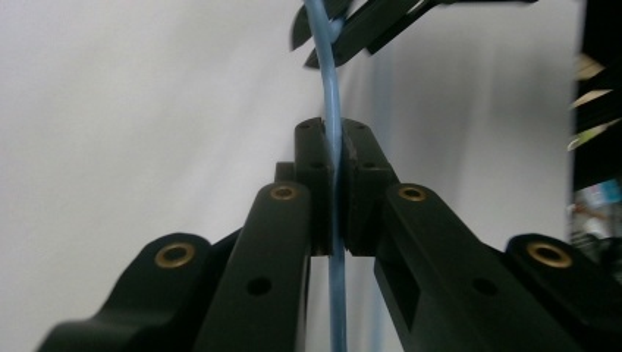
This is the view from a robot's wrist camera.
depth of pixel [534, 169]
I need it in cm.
26.4 centimeters.

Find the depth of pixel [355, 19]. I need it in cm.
Pixel [355, 19] sits about 10.5 centimeters away.

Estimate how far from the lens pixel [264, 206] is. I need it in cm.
It's 7.3 centimeters away.

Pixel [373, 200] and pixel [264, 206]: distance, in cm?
~2.9 centimeters

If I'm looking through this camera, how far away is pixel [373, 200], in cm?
That's 8.3 centimeters.

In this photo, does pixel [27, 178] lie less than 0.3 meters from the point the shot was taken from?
yes

